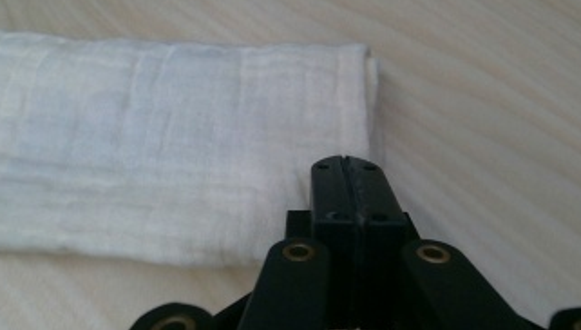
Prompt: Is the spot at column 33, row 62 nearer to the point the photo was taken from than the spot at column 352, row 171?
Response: no

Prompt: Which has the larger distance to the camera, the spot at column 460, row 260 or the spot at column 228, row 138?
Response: spot at column 228, row 138

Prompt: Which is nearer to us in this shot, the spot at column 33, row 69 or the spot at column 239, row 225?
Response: spot at column 239, row 225

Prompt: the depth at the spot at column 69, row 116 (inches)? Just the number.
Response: 5.3

